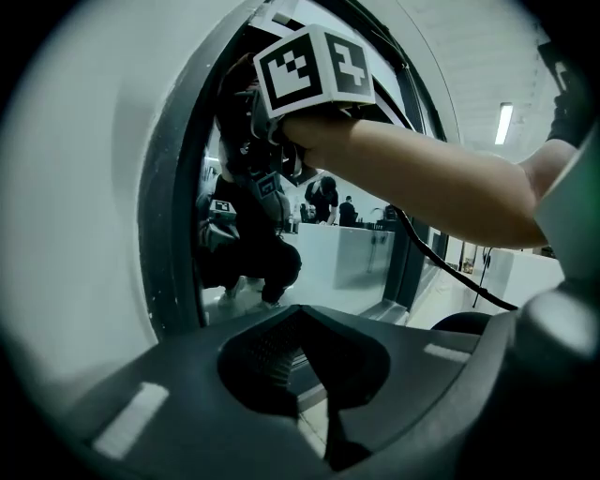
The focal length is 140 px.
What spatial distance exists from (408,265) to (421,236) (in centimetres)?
18.0

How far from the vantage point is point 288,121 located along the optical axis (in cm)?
11.9

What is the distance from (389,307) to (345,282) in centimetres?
65.4

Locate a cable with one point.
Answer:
(451, 271)

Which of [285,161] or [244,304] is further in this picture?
[244,304]

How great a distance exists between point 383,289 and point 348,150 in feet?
3.051

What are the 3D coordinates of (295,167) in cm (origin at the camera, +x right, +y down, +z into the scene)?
(-0.7, -9.3, 17.3)

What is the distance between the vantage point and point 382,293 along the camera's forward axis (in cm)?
80.4

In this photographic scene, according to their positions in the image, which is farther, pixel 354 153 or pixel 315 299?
pixel 315 299

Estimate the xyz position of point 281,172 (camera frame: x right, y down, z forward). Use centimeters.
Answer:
(-2.7, -9.0, 18.3)

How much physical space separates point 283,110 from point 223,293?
1.148m

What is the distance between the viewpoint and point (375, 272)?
1663 mm

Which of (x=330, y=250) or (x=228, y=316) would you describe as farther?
(x=330, y=250)

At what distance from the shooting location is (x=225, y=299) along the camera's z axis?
89.5 cm

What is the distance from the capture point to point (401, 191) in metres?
0.106

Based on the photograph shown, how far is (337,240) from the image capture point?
120.9cm

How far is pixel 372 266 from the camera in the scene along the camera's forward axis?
1.601 meters

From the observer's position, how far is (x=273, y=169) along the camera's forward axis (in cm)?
18.8
